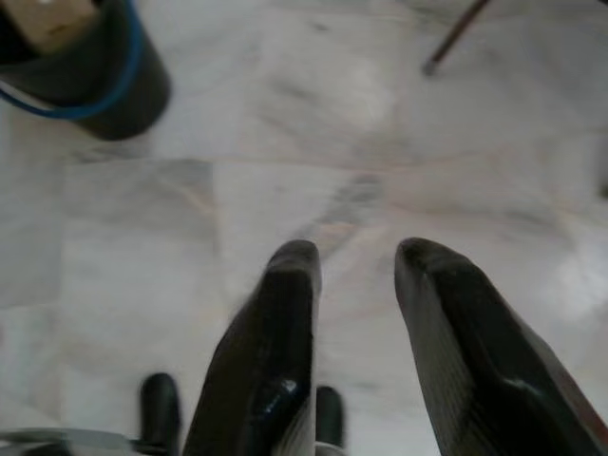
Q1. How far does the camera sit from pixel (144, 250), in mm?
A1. Approximately 792 millimetres.

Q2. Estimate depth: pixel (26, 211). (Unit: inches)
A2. Its depth is about 33.5 inches.

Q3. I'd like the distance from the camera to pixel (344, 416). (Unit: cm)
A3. I'd say 63.4 centimetres.

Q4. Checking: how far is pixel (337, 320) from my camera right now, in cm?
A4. It's roughly 68.1 centimetres from the lens.

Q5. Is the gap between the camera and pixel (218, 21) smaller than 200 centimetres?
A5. Yes.

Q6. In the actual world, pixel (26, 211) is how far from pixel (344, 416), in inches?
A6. Straight line: 30.9 inches.

